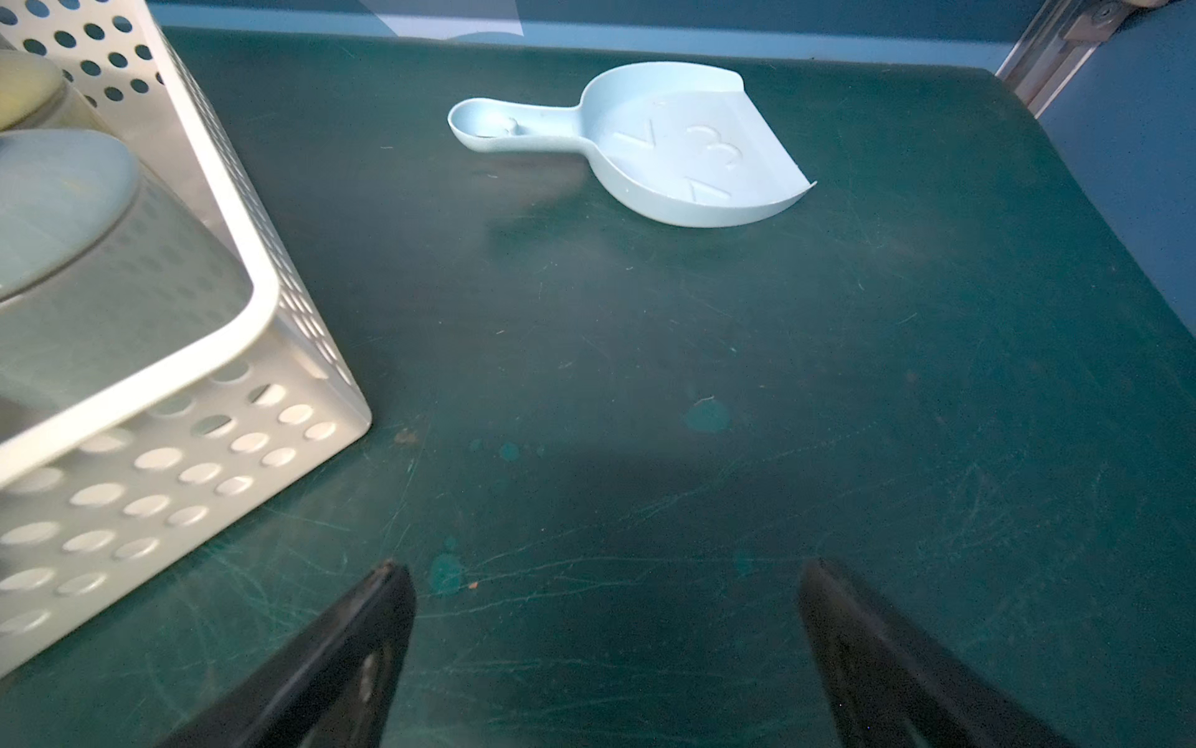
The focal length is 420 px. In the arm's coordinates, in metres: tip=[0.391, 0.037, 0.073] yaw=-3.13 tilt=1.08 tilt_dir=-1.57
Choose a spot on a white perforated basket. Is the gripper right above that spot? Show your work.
White perforated basket: pixel (126, 479)
Where the gripper would land: (598, 625)
Offset right in the picture ≈ -0.135 m
Offset up in the picture ≈ 0.028 m
Picture right, in the arm's axes = (cos(yaw), sin(yaw)) = (cos(-3.13), sin(-3.13)) = (-1.000, -0.012)
Picture up, in the arm's axes = (-sin(yaw), cos(yaw)) = (0.012, -1.000)
Move = offset right · picture right + offset up · picture up = -0.135 · (-1.000, -0.012) + 0.028 · (0.012, -1.000) = (0.135, -0.026) m
New position = tip + move = (0.391, 0.037) + (0.135, -0.026) = (0.526, 0.011) m
Distance to move = √(0.135² + (-0.026)²) = 0.137 m
Lined up (within 0.02 m)? 0.137 ≥ 0.02, so no
